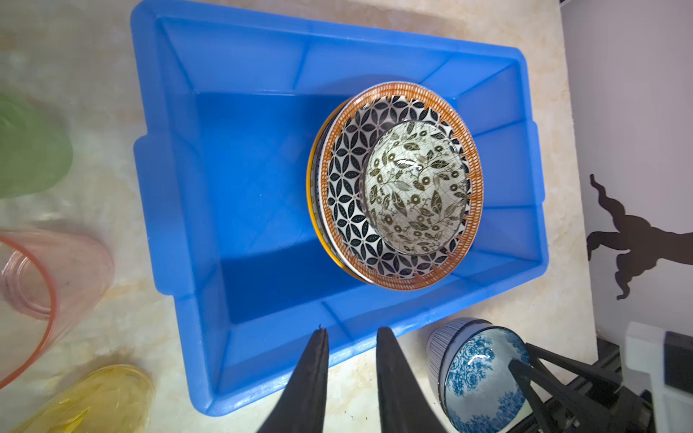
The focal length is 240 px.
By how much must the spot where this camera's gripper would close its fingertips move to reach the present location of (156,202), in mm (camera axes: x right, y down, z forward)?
(-112, -54, 47)

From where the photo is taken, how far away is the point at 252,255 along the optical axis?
0.24 m

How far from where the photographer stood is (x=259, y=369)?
6.70 inches

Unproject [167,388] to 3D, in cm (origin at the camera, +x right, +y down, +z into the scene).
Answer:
(-16.6, 15.4, 22.1)

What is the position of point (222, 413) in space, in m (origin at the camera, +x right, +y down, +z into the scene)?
(-0.080, 0.121, 0.151)

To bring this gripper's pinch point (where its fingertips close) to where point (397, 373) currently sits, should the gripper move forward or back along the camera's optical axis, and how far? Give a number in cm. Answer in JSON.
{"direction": "back", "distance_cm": 2.4}

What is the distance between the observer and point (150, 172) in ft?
0.46

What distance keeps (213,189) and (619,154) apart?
0.73 metres

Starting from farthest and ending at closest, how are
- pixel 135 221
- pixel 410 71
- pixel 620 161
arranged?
1. pixel 620 161
2. pixel 410 71
3. pixel 135 221

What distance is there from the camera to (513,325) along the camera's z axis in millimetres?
406

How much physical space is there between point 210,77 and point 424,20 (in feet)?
0.99

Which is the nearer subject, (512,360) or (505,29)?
(512,360)

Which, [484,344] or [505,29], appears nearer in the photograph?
[484,344]

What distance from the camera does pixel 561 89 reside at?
0.48 metres

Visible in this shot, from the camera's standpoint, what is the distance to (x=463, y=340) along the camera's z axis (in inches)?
10.94

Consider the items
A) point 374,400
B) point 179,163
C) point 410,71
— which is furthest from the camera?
point 374,400

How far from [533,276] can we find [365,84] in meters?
0.28

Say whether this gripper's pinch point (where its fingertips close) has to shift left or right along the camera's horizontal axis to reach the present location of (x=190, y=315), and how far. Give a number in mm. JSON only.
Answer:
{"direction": "left", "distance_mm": 96}

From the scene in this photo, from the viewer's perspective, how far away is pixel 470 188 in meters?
0.29

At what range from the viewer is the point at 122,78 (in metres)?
0.21

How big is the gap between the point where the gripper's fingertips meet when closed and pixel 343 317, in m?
0.14

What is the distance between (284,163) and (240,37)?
0.371ft

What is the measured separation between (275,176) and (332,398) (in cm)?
24.6

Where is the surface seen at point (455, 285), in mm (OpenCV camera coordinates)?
(111, 77, 257)

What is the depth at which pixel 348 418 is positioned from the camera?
0.29m

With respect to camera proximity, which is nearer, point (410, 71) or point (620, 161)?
point (410, 71)

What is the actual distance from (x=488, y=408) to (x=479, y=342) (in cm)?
7.1
